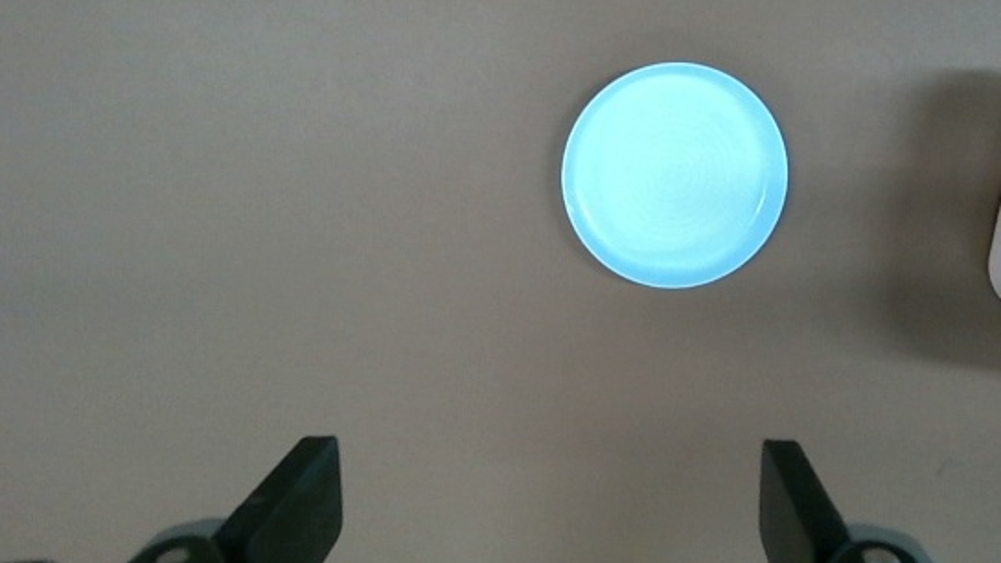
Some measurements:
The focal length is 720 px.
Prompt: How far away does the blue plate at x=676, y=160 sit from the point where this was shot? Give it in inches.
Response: Around 23.6 in

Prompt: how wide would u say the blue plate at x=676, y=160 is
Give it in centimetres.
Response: Around 18.7 cm

